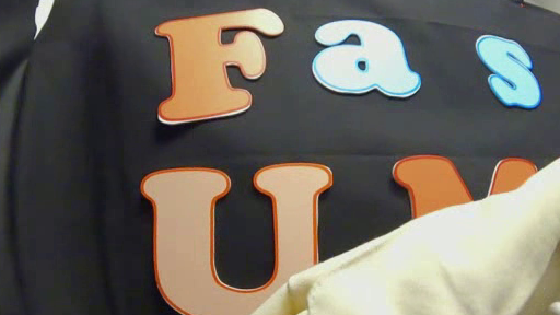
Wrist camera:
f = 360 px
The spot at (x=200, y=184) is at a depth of 24 inches.
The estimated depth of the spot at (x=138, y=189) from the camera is 24 inches.
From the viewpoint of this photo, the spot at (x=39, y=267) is 20 inches away.
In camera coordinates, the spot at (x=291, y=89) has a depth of 28 inches.
